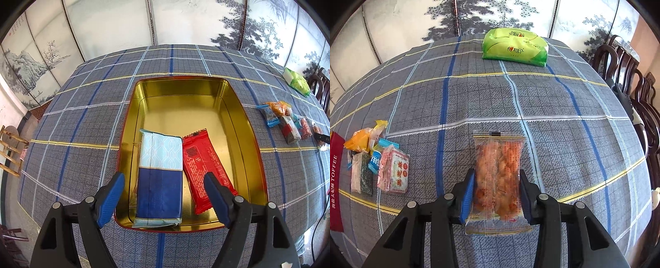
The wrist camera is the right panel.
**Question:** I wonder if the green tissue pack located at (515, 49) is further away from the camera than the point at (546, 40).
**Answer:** No.

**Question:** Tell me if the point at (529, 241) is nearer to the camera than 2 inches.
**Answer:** No.

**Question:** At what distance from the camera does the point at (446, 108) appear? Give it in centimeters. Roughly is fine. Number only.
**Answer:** 17

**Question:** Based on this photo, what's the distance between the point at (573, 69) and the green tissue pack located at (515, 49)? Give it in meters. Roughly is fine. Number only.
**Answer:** 0.17

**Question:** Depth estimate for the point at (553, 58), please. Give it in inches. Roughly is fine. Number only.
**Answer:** 10

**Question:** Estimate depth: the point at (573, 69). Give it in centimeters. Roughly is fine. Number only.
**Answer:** 24

